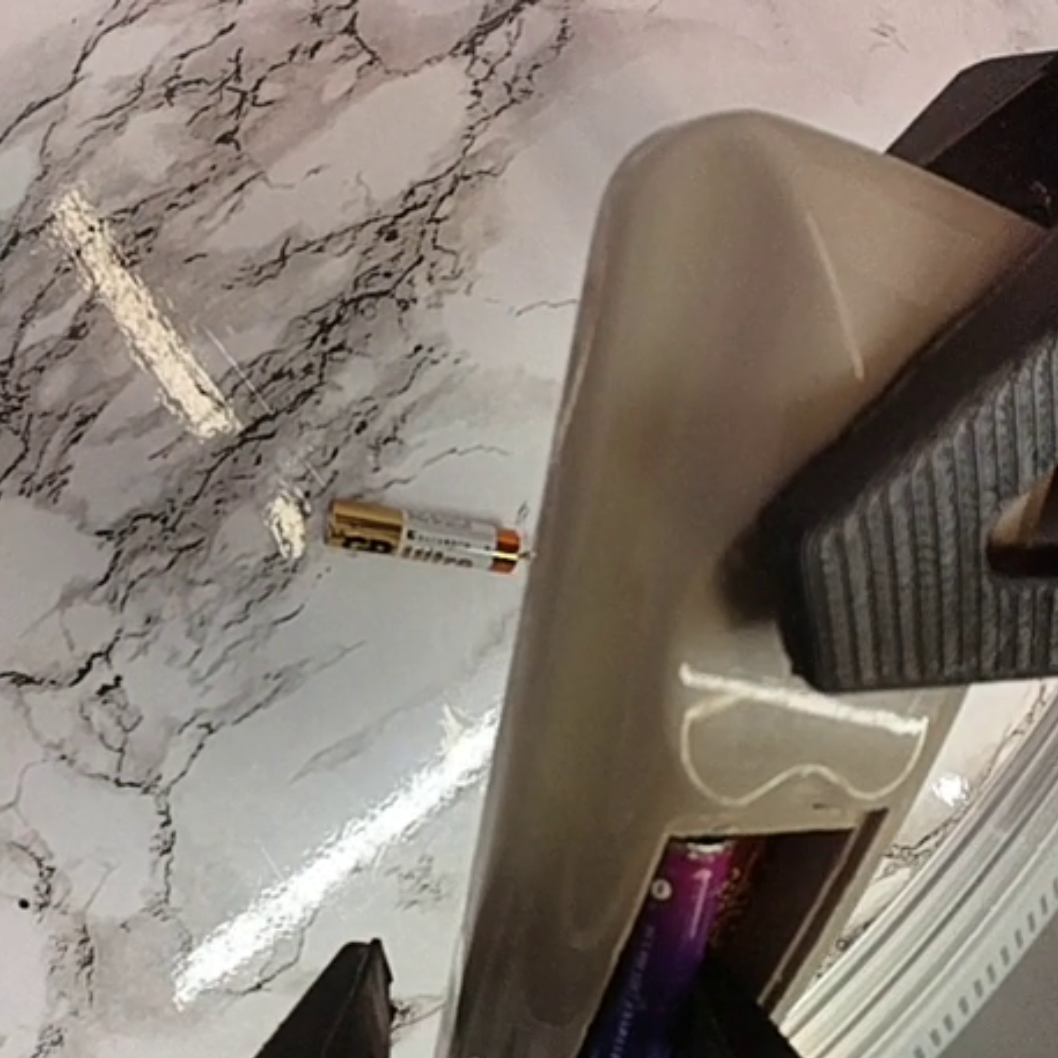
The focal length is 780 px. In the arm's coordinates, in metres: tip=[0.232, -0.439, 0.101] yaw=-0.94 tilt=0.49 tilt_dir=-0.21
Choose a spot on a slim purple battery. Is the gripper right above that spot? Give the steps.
Slim purple battery: pixel (628, 1047)
Going straight down, the gripper lands at: (525, 978)
Gap right in the image ~ 0.006 m
Gap up in the image ~ 0.001 m
Image right, in the arm's axes = (cos(yaw), sin(yaw)) = (cos(-0.94), sin(-0.94)) = (0.590, -0.808)
Image up, in the arm's axes = (-sin(yaw), cos(yaw)) = (0.808, 0.590)
Move = gap right * image right + gap up * image up = 0.006 * (0.590, -0.808) + 0.001 * (0.808, 0.590) = (0.004, -0.004) m
Goal = tip + move = (0.232, -0.439) + (0.004, -0.004) = (0.236, -0.443) m
Length of the move = sqrt(0.004**2 + (-0.004)**2) = 0.006 m
Lined up (within 0.02 m)? 0.006 < 0.02, so yes
